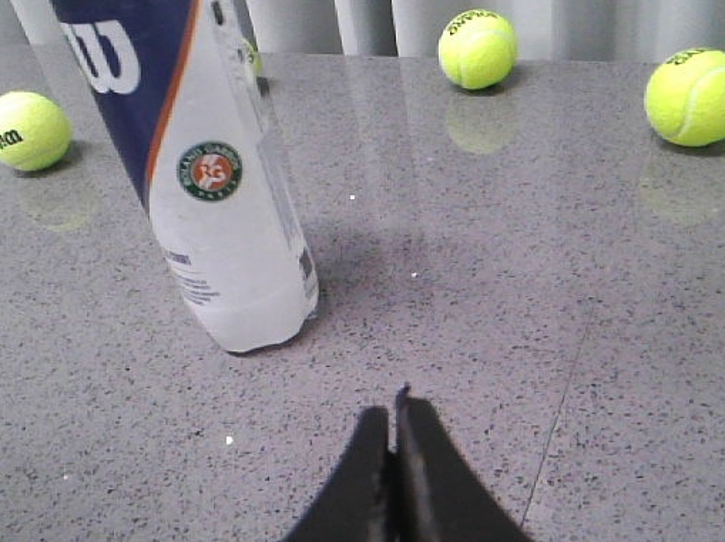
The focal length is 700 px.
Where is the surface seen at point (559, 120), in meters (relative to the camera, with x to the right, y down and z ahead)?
(0.156, -0.120, 0.554)

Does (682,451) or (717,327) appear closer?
(682,451)

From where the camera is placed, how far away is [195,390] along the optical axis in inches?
14.78

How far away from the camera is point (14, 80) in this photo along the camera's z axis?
834 mm

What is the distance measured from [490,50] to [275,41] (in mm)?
296

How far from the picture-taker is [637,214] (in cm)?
43.8

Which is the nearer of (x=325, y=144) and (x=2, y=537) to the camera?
(x=2, y=537)

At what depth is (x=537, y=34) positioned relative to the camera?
65.0 centimetres

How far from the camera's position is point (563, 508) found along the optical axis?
286mm

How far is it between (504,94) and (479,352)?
317mm

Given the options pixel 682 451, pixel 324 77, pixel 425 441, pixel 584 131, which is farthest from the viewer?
pixel 324 77

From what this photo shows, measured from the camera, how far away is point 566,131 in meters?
0.538

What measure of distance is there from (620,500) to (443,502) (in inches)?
9.21

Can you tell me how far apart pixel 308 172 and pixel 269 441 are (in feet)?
0.869

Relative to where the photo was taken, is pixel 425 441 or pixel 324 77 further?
pixel 324 77

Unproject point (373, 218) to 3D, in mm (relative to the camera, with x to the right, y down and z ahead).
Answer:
(8, -36, 484)

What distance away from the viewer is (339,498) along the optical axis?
3.31 inches

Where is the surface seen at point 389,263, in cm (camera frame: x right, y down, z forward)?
(1.7, -0.4, 43.8)

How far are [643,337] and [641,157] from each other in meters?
0.186

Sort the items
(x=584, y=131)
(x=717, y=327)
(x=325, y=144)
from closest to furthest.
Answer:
(x=717, y=327)
(x=584, y=131)
(x=325, y=144)

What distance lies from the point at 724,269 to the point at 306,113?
386 mm

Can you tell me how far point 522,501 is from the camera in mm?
292

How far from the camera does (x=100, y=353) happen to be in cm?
41.3
